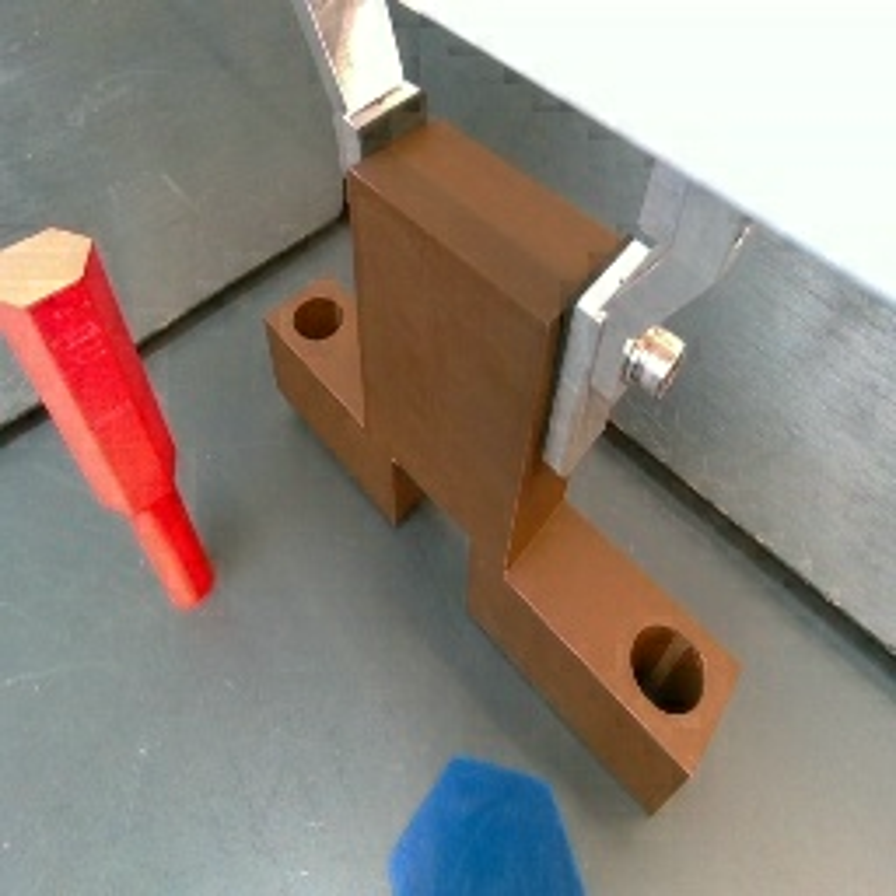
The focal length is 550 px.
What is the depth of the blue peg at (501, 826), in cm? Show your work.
Real span ≈ 1.8 cm
Edge pixels: (407, 826), (565, 826)
Span in pixels = 565 - 407 = 158 px
Distance = focal length * real span / span in pixels = 550 * 1.8 / 158 = 6.3 cm
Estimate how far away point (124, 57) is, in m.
0.244
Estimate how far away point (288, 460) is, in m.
0.223
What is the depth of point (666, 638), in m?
0.169
